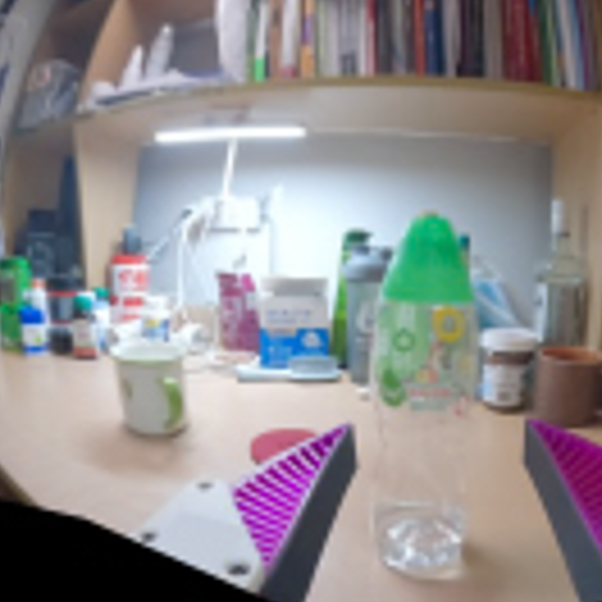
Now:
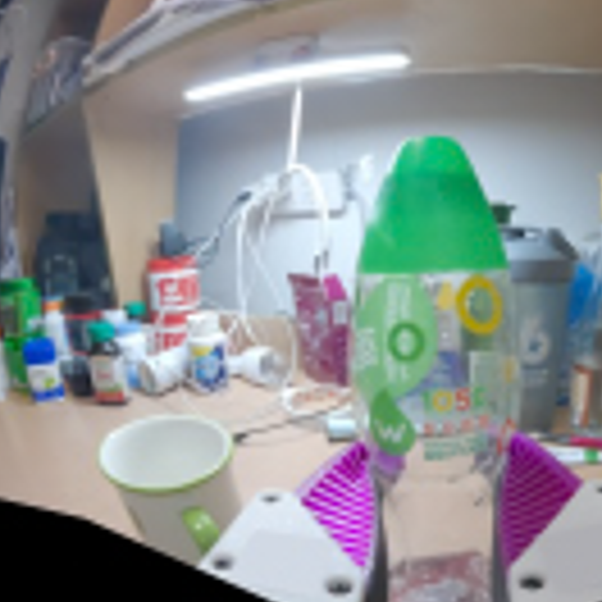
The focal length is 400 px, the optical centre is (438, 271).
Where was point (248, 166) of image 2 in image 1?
[189, 188]
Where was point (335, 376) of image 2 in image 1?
[244, 346]
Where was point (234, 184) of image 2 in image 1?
[179, 201]
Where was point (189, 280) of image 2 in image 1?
[143, 273]
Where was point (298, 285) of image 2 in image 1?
[222, 280]
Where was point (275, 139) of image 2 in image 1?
[211, 169]
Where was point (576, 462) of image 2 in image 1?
hidden
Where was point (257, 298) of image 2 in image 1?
[192, 290]
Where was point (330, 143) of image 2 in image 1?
[252, 176]
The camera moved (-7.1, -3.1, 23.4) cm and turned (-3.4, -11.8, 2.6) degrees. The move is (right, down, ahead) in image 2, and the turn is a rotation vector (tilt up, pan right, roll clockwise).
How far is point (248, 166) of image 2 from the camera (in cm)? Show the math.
Same point in image 1: (189, 188)
Lens distortion: too large to triangulate
Estimated depth ≈ 71.4 cm
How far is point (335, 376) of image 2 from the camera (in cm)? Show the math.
Same point in image 1: (244, 346)
Lens distortion: too large to triangulate
Estimated depth ≈ 53.9 cm
